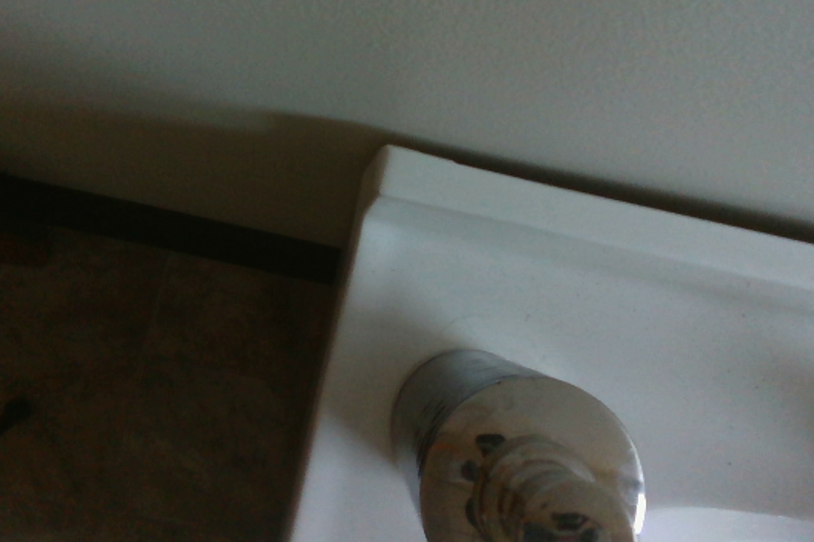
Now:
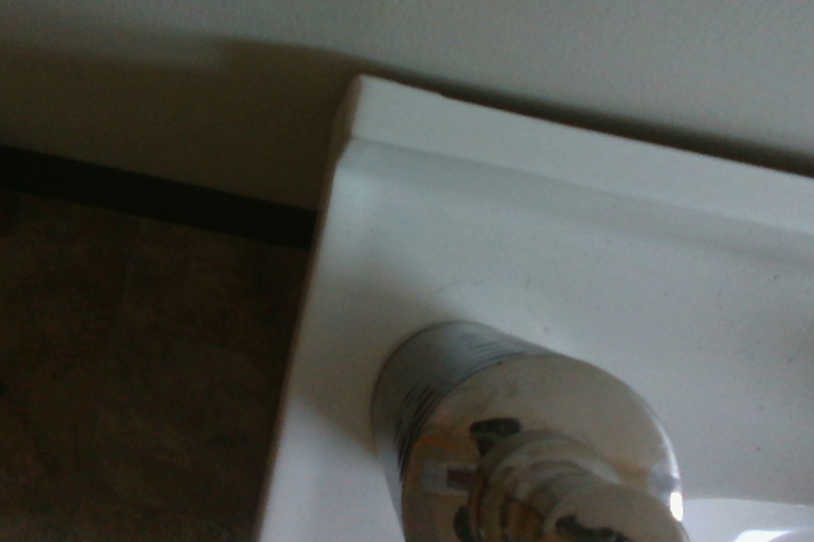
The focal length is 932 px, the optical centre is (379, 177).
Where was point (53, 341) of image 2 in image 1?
[82, 365]
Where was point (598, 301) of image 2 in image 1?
[588, 333]
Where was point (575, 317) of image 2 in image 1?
[568, 347]
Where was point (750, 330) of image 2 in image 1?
[720, 361]
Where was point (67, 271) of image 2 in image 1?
[96, 299]
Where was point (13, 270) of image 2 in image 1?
[46, 297]
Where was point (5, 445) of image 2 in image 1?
[34, 465]
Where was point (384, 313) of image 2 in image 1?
[403, 341]
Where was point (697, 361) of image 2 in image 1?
[674, 387]
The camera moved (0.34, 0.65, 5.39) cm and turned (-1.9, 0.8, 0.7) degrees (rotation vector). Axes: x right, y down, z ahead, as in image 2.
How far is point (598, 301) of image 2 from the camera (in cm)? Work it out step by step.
Same point in image 1: (588, 333)
Lens distortion: small
With the camera's turn undone = (588, 333) rotated by (1.9, -0.8, -0.7) degrees = (575, 299)
Shift in x = 575 - 598 = -23 px
Pixels from centre = 575 - 379 = 196 px
Depth = (focal length * move right - pixels from centre * move ahead) / shift = (932 * 0.34 - 196 * 5.39) / (-23) = (316.88 - 1056.44) / (-23) = -739.56 / (-23) = 32.2 cm
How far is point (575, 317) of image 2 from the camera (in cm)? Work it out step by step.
Same point in image 1: (568, 347)
Lens distortion: small
With the camera's turn undone = (568, 347) rotated by (1.9, -0.8, -0.7) degrees = (555, 313)
Shift in x = 555 - 575 = -20 px
Pixels from centre = 555 - 379 = 176 px
Depth = (focal length * move right - pixels from centre * move ahead) / shift = (932 * 0.34 - 176 * 5.39) / (-20) = (316.88 - 948.64) / (-20) = -631.76 / (-20) = 31.6 cm
